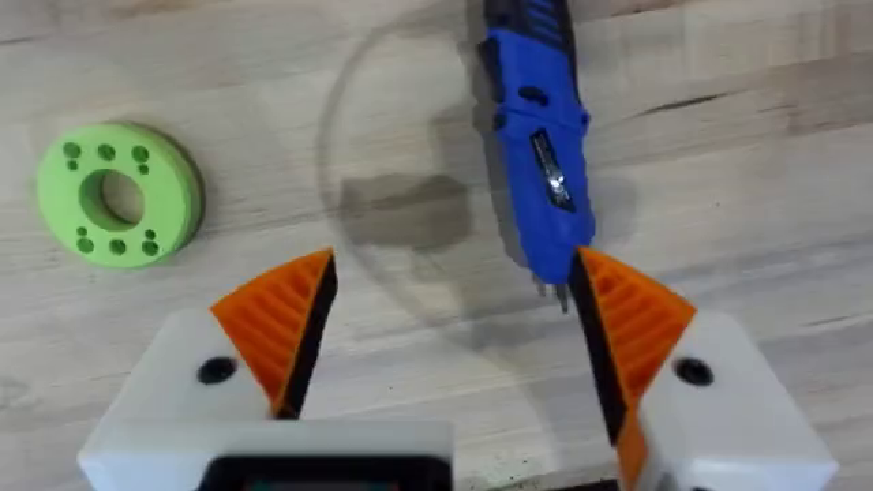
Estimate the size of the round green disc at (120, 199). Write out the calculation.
Real span ≈ 8.7 cm
Opposite edges: (120, 124), (120, 266)
Span in pixels = 266 − 124 = 142 px
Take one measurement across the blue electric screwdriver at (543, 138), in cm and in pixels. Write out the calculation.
Real span ≈ 4.8 cm
Opposite edges: (502, 146), (585, 131)
Span in pixels = √((585 − 502)² + (146 − 131)²) = 84 px
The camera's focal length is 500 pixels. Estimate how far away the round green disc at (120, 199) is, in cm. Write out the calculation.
Depth = focal length × real span ÷ span in pixels = 500 × 8.7 ÷ 142 = 30.6 cm
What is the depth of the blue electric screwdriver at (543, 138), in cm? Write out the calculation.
Depth = focal length × real span ÷ span in pixels = 500 × 4.8 ÷ 84 = 28.6 cm
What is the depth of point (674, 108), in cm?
31.8
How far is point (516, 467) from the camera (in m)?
0.386
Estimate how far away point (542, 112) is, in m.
0.275
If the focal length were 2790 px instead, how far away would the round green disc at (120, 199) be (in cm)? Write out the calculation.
Depth = focal length × real span ÷ span in pixels = 2790 × 8.7 ÷ 142 = 170.9 cm
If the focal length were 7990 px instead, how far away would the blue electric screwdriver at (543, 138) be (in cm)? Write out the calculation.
Depth = focal length × real span ÷ span in pixels = 7990 × 4.8 ÷ 84 = 456.6 cm
